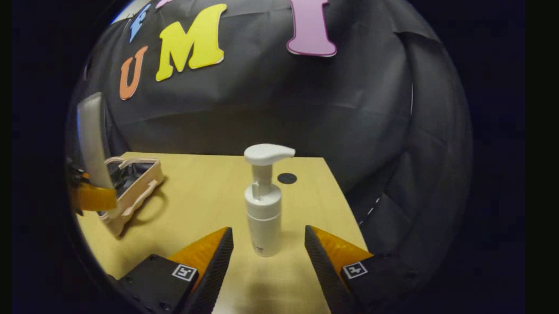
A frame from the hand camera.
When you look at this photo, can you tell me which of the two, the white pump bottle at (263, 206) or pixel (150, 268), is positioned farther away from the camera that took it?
The white pump bottle at (263, 206).
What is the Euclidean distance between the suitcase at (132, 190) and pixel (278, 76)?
0.60 m.
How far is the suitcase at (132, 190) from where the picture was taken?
0.32 m.
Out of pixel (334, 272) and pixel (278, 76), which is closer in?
Pixel (334, 272).
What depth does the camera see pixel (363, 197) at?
0.78 m.
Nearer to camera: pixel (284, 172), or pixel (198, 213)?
Pixel (198, 213).
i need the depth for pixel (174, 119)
0.64 m.
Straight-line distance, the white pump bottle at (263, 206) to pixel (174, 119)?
0.67 m.
